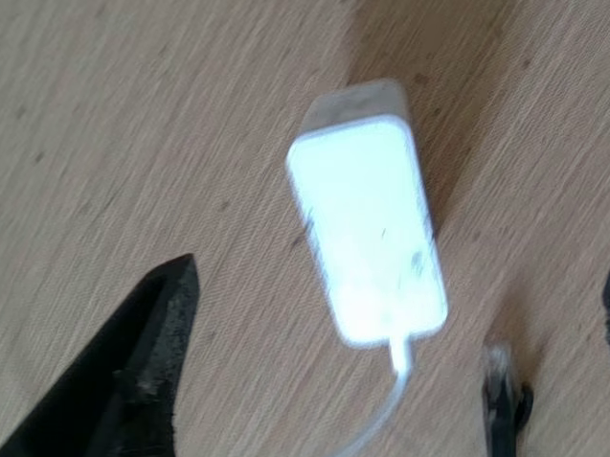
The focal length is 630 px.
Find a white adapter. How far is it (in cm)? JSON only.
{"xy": [351, 161], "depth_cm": 13.5}
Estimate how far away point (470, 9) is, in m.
0.177
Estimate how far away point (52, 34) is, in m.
0.197
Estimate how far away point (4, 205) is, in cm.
21.4
